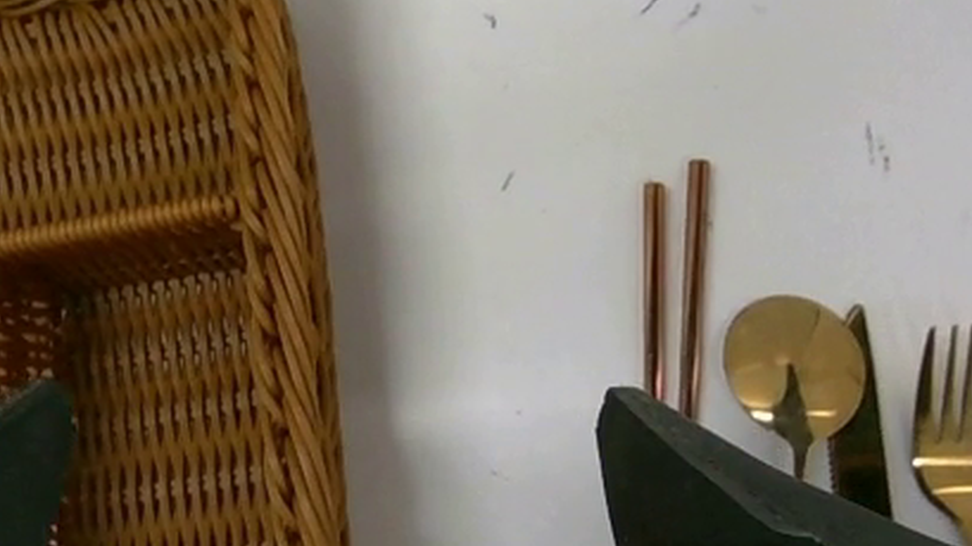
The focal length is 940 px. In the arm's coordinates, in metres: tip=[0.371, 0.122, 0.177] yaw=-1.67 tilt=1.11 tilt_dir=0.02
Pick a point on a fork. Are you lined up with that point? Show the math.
Fork: at (958, 449)
Going straight down, the gripper lands at: (463, 455)
Gap right in the image ≈ 0.146 m
Gap up in the image ≈ 0.000 m
Image right, in the arm's axes = (cos(yaw), sin(yaw)) = (cos(-1.67), sin(-1.67)) = (-0.099, -0.995)
Image up, in the arm's axes = (-sin(yaw), cos(yaw)) = (0.995, -0.099)
Move = gap right * image right + gap up * image up = 0.146 * (-0.099, -0.995) + 0.000 * (0.995, -0.099) = (-0.014, -0.145) m
New position = tip + move = (0.371, 0.122) + (-0.014, -0.145) = (0.357, -0.023) m
Distance to move = sqrt((-0.014)^2 + (-0.145)^2) = 0.146 m
Lined up (within 0.02 m)? 0.146 >= 0.02, so no
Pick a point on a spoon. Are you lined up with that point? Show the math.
Spoon: at (797, 366)
Going straight down, the gripper lands at: (463, 455)
Gap right in the image ≈ 0.103 m
Gap up in the image ≈ 0.025 m
Image right, in the arm's axes = (cos(yaw), sin(yaw)) = (cos(-1.67), sin(-1.67)) = (-0.099, -0.995)
Image up, in the arm's axes = (-sin(yaw), cos(yaw)) = (0.995, -0.099)
Move = gap right * image right + gap up * image up = 0.103 * (-0.099, -0.995) + 0.025 * (0.995, -0.099) = (0.015, -0.105) m
New position = tip + move = (0.371, 0.122) + (0.015, -0.105) = (0.386, 0.017) m
Distance to move = sqrt(0.015^2 + (-0.105)^2) = 0.106 m
Lined up (within 0.02 m)? 0.106 >= 0.02, so no
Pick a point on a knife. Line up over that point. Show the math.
Knife: at (859, 471)
Going straight down, the gripper lands at: (463, 455)
Gap right in the image ≈ 0.118 m
Gap up in the image ≈ -0.005 m
Image right, in the arm's axes = (cos(yaw), sin(yaw)) = (cos(-1.67), sin(-1.67)) = (-0.099, -0.995)
Image up, in the arm's axes = (-sin(yaw), cos(yaw)) = (0.995, -0.099)
Move = gap right * image right + gap up * image up = 0.118 * (-0.099, -0.995) + (-0.005) * (0.995, -0.099) = (-0.017, -0.117) m
New position = tip + move = (0.371, 0.122) + (-0.017, -0.117) = (0.354, 0.005) m
Distance to move = sqrt((-0.017)^2 + (-0.117)^2) = 0.118 m
Lined up before moving (within 0.02 m)? 0.118 >= 0.02, so no
